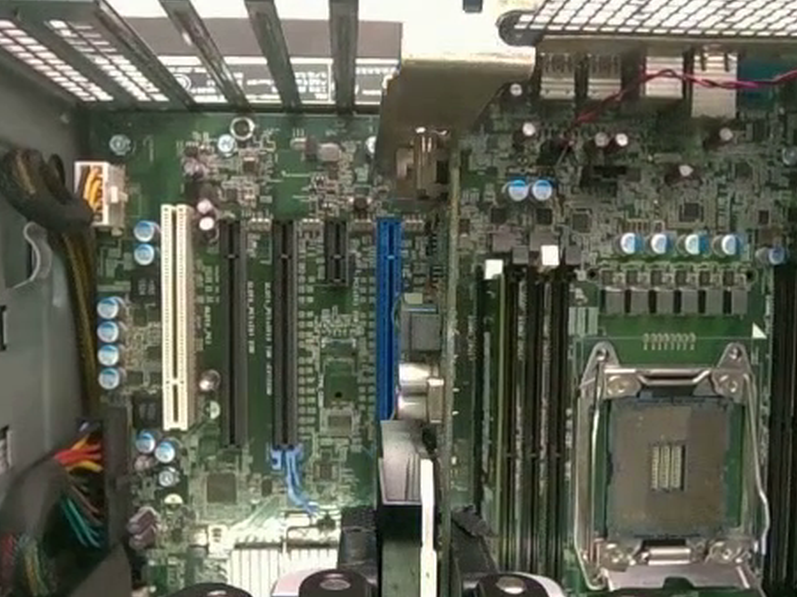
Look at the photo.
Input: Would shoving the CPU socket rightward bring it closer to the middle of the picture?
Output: no
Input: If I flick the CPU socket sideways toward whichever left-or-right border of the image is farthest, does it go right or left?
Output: left
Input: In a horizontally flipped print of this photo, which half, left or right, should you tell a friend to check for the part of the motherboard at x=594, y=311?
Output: left
